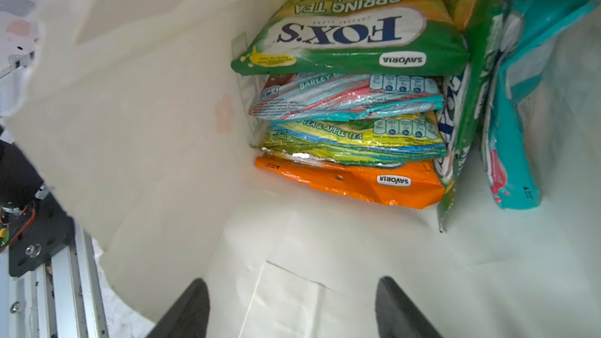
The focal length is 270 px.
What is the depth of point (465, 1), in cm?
15.3
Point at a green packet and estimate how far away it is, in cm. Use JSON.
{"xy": [351, 22], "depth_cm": 17.3}
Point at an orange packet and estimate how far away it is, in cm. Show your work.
Position in the image: (351, 182)
Opposite edges: (285, 177), (442, 185)
Size in the image = √((442 - 285)² + (185 - 177)²) = 157 px
Real size ≈ 10.7 cm
Depth = focal length · real size / size in the image = 270 · 10.7 / 157 = 18.4 cm
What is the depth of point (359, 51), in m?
0.154
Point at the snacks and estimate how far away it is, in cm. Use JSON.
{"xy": [351, 86], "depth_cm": 18.1}
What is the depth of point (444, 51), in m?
0.140
